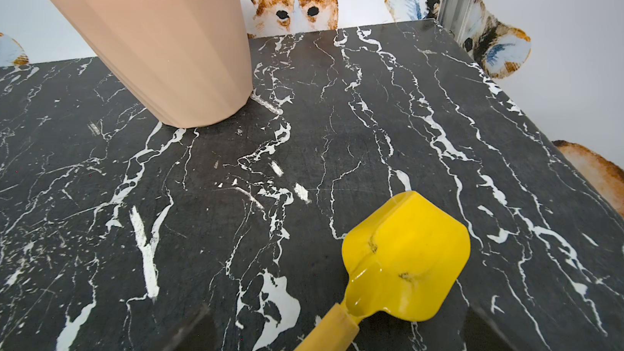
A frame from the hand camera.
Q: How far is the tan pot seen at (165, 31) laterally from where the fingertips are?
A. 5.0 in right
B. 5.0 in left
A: B. 5.0 in left
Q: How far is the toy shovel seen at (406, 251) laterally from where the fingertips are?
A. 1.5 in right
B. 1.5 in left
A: A. 1.5 in right
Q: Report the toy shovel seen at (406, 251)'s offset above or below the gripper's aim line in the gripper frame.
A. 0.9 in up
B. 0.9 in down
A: B. 0.9 in down
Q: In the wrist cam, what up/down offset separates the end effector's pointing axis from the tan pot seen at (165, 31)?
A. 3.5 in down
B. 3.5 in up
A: B. 3.5 in up
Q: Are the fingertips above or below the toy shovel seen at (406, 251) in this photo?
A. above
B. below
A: B. below
